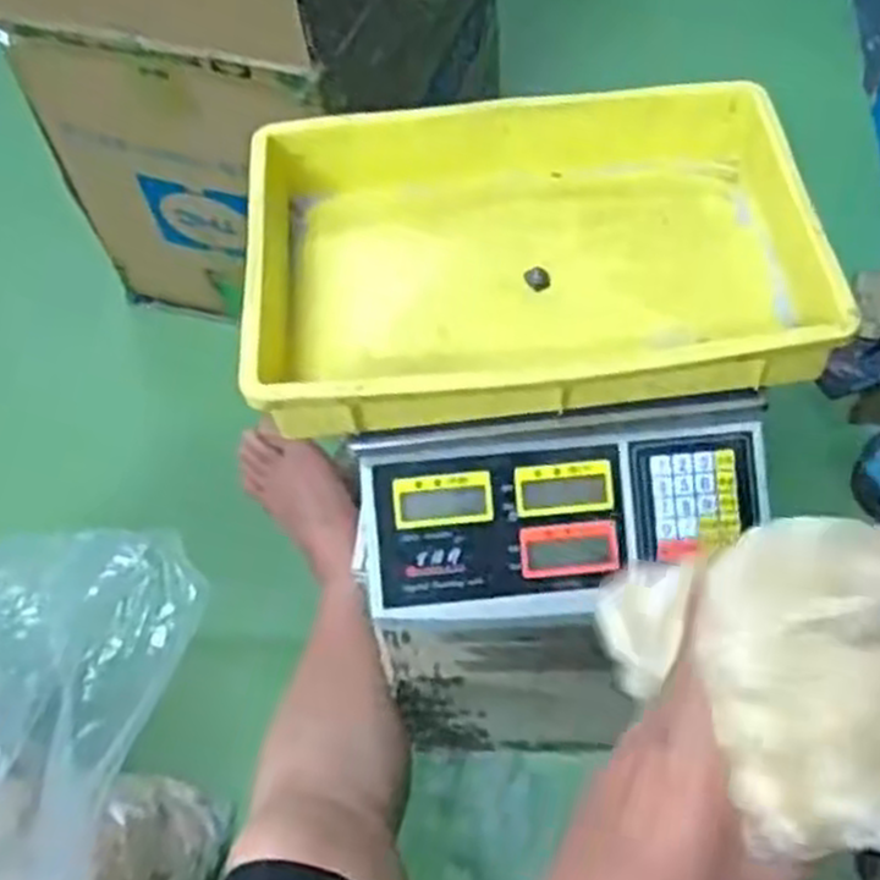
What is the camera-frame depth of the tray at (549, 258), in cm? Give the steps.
Edges: (240, 330), (842, 266)
Real size across the line of sight ≈ 40.4 cm
Size in the image = √((842 - 240)² + (330 - 266)²) = 605 px
Focal length ≈ 970 px
Depth = focal length × real size / size in the image = 970 × 40.4 / 605 = 64.8 cm
